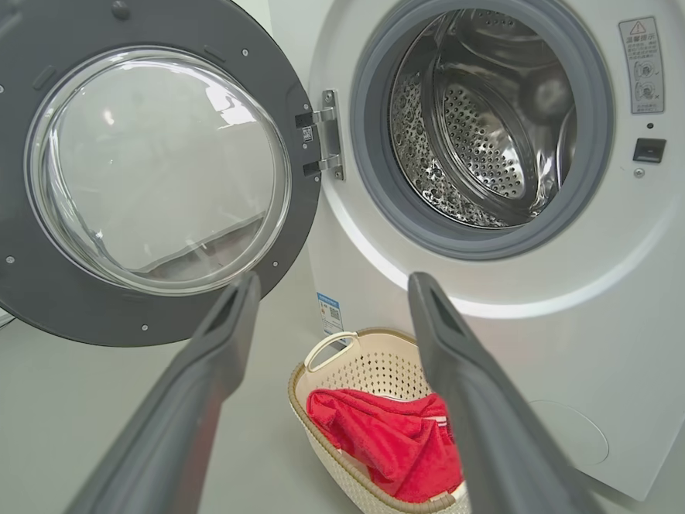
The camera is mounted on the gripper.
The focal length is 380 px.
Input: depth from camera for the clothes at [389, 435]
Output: Approx. 49.8 cm
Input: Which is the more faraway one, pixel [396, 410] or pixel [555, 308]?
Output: Pixel [396, 410]
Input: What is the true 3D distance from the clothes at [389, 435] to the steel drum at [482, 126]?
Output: Approx. 59.0 cm
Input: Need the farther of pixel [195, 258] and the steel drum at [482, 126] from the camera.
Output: The steel drum at [482, 126]
